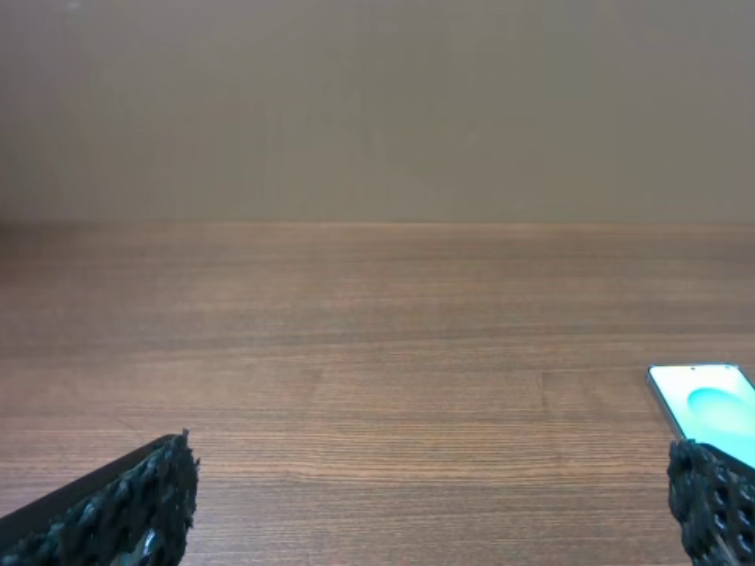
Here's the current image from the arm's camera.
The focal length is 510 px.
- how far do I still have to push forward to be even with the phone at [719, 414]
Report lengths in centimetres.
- 19.5 cm more.
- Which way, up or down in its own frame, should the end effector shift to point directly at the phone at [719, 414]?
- Move down.
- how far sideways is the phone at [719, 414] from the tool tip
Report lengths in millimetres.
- Should be 185 mm to the right.
